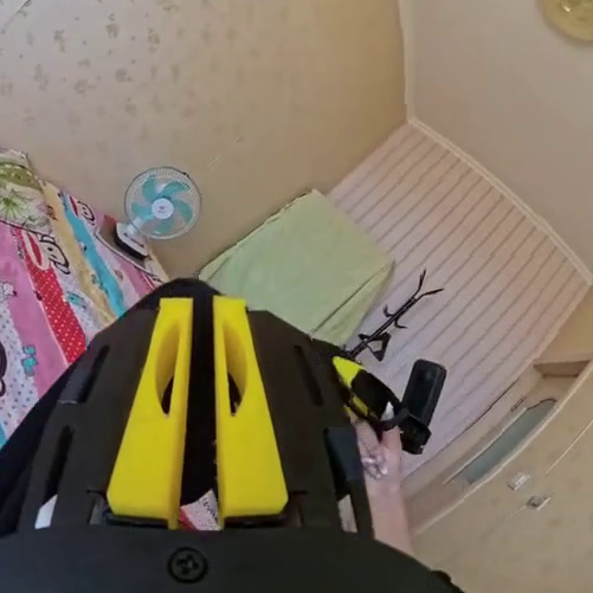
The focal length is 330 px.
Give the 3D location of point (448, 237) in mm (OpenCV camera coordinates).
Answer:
(1142, -430, 2412)

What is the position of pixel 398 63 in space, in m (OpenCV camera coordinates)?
(0.843, -1.664, 2.112)

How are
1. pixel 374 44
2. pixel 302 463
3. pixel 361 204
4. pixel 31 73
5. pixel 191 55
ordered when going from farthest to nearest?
pixel 361 204 > pixel 374 44 > pixel 191 55 > pixel 31 73 > pixel 302 463

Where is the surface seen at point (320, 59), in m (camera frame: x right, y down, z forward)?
(0.209, -1.316, 1.646)

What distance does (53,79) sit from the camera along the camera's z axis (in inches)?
33.05

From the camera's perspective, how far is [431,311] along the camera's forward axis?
7.605 ft

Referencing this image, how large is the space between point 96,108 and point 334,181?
1854mm

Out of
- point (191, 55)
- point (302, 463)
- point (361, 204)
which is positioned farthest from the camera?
point (361, 204)

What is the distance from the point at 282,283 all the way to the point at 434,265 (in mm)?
1132

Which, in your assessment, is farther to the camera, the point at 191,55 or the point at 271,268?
the point at 271,268

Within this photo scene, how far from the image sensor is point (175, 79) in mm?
1202

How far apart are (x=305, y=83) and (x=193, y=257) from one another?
125.8 cm

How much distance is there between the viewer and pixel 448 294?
2327 mm

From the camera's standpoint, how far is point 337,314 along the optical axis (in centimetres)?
214.5

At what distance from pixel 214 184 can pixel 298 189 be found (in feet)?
2.43

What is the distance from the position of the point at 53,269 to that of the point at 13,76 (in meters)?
0.76

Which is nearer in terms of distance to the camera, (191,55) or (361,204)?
(191,55)

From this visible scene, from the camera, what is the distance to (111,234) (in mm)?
1309

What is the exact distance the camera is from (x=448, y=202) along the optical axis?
2469 mm

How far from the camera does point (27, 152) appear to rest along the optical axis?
3.045 ft

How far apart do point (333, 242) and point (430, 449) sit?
155.0 cm

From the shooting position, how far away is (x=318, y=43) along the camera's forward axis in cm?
156.1

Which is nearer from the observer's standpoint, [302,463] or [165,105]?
[302,463]
